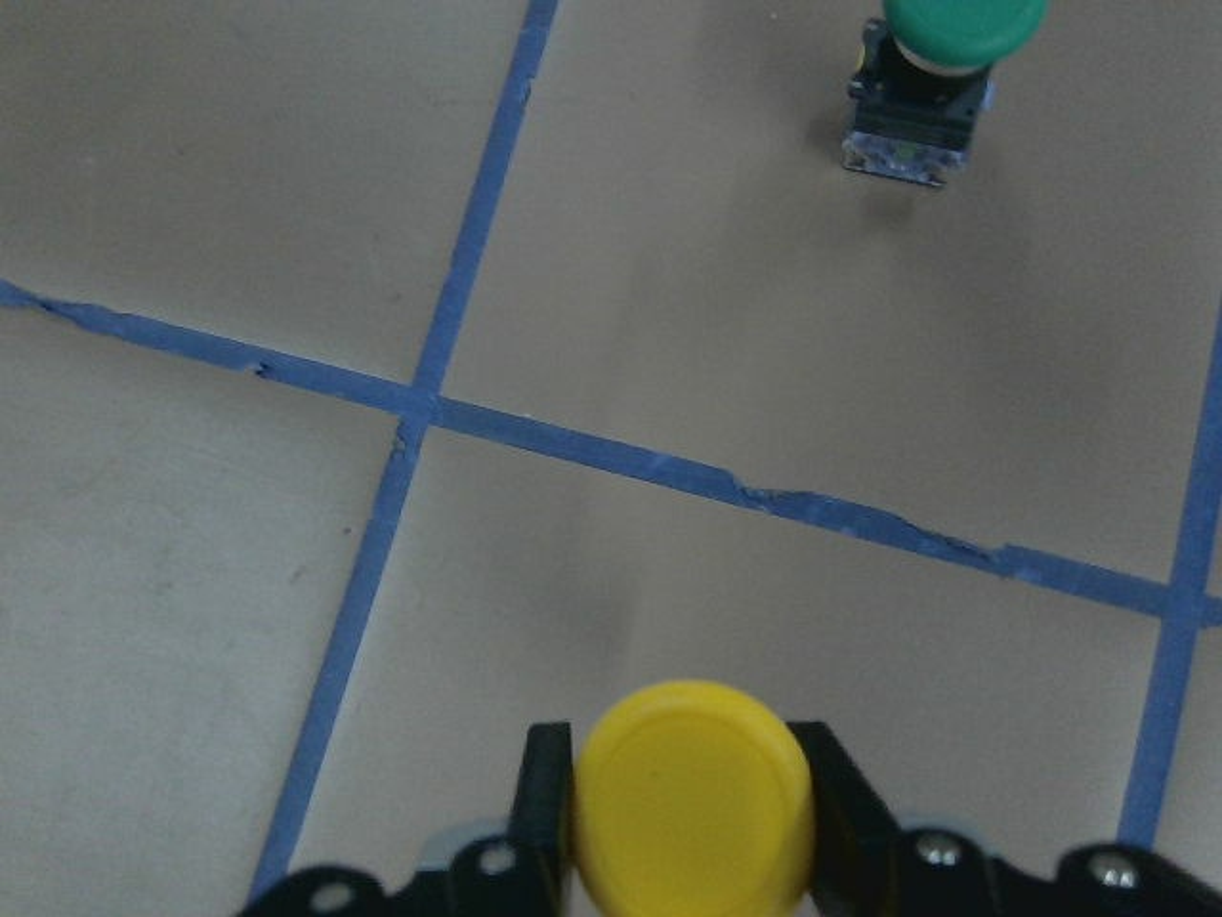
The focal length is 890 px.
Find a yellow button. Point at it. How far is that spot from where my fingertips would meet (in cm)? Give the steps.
Where the fingertips would meet: pixel (680, 778), depth ≈ 16.0 cm
Yellow button: pixel (694, 797), depth ≈ 13.9 cm
Ahead = object depth − fingertip depth = 13.9 − 16.0 = -2.1 cm
Right of the fingertips ≈ 0.1 cm
Down from the fingertips ≈ -0.5 cm
Straight-line distance = √(ahead² + right² + down²) = √((-2.1)² + 0.1² + (-0.5)²) = 2.2 cm
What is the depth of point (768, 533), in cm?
27.0
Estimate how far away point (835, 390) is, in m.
0.274
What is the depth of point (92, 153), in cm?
32.1
